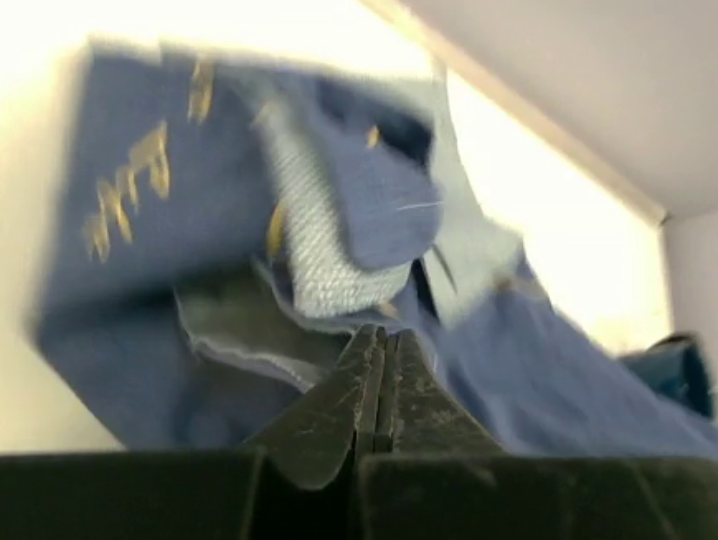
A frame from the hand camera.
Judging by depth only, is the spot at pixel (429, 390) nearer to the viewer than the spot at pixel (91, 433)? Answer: Yes.
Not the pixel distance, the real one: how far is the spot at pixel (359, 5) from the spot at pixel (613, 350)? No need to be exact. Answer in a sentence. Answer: It comes to 42 cm.
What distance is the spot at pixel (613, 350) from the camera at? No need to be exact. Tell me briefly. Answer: Maybe 65 cm.
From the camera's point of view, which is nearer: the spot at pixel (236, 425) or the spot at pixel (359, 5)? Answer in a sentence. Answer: I'd say the spot at pixel (236, 425).
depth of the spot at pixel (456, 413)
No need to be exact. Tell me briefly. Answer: Around 9 cm.
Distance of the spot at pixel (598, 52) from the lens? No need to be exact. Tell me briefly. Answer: Somewhere near 57 cm.
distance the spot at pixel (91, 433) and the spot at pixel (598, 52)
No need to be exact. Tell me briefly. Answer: Around 52 cm.
